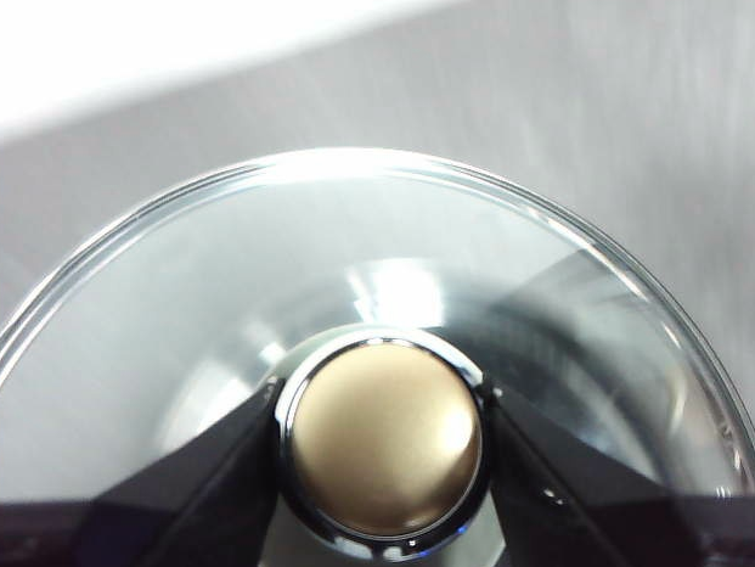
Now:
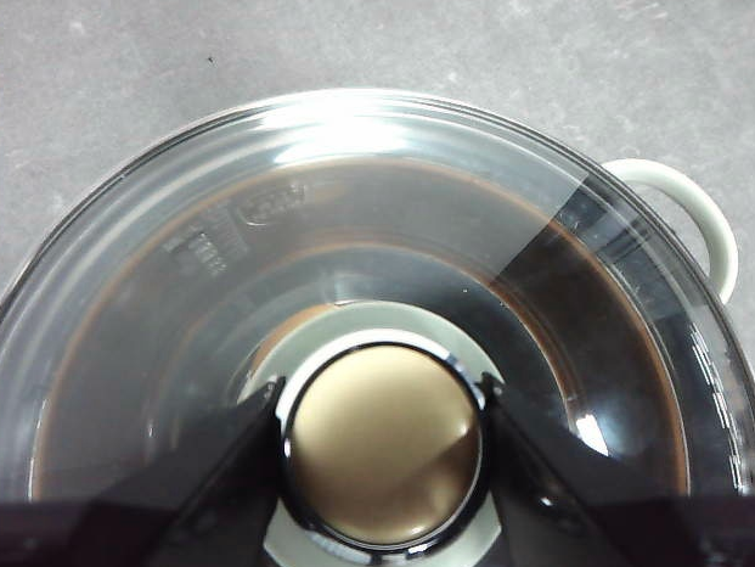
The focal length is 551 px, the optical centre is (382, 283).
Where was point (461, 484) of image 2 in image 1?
moved
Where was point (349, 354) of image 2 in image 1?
moved
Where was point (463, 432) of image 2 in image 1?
moved
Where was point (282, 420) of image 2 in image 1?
moved
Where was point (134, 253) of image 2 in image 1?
hidden
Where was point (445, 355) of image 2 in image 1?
moved
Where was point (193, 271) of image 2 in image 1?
hidden
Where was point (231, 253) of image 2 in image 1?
hidden
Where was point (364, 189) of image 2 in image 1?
hidden
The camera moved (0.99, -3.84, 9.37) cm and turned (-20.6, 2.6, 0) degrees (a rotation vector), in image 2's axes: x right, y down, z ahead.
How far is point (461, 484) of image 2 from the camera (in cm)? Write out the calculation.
In image 1: it moved, so can't triangulate
Depth ≈ 10.9 cm
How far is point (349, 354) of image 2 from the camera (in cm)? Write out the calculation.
In image 1: it moved, so can't triangulate
Depth ≈ 11.4 cm
